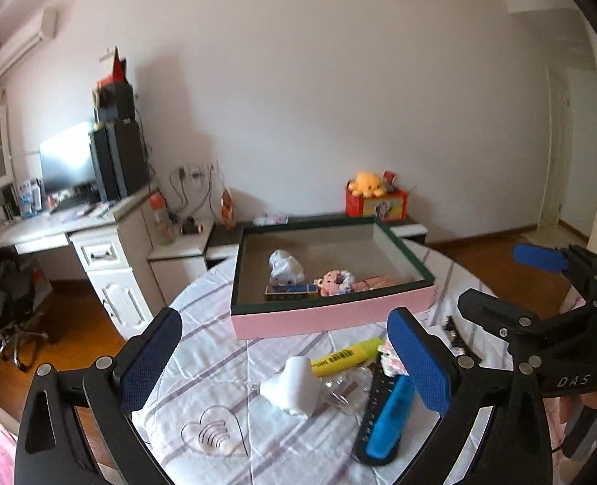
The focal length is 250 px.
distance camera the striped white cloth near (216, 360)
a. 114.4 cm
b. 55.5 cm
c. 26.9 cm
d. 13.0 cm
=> c.
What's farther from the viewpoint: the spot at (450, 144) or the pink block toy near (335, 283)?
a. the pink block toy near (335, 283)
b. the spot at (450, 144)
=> b.
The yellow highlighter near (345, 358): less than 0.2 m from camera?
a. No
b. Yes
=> a.
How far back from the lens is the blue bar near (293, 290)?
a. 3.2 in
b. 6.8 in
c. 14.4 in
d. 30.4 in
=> c.
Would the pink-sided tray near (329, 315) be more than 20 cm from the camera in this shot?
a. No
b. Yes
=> b.
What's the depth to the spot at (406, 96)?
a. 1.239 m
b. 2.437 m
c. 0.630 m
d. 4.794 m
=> a.
